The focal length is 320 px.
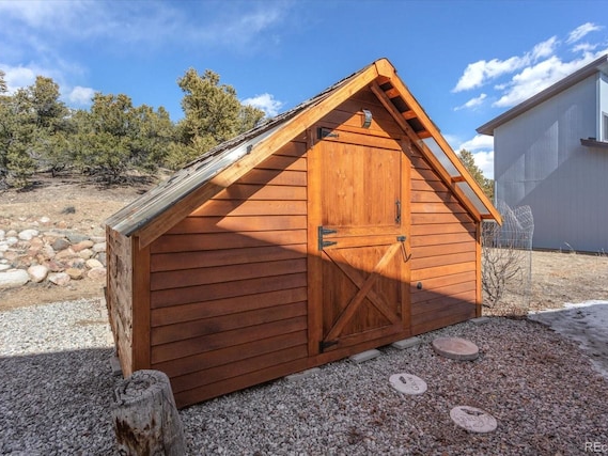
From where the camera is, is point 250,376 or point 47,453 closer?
point 47,453

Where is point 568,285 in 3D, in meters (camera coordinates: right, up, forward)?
(6.41, -1.39, 7.60)

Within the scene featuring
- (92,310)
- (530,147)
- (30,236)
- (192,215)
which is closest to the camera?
(192,215)

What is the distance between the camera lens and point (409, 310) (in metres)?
4.47

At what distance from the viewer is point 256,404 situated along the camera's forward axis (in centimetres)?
301

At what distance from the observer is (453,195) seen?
5.01 metres

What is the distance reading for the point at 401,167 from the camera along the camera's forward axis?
4.36 m

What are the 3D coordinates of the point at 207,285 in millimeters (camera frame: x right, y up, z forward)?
(-888, -534, 3003)

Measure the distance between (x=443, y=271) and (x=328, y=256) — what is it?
2.20m

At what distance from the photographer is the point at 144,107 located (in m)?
17.5

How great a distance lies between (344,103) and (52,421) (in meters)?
4.31

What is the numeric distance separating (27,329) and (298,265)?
4.79 metres

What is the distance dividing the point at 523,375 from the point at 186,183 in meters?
4.15

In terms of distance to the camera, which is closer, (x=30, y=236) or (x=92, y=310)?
(x=92, y=310)

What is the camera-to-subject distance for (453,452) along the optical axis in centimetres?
237

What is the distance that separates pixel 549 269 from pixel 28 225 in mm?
15175

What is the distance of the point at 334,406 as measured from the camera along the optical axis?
2959mm

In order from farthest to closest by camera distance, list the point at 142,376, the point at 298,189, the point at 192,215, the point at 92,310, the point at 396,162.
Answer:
the point at 92,310
the point at 396,162
the point at 298,189
the point at 192,215
the point at 142,376

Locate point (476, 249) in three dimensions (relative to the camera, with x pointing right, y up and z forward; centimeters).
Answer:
(289, -36, 532)

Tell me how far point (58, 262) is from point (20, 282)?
0.86m

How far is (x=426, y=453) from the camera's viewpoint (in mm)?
2362

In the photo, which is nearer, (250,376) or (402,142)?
(250,376)

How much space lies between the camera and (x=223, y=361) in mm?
3066
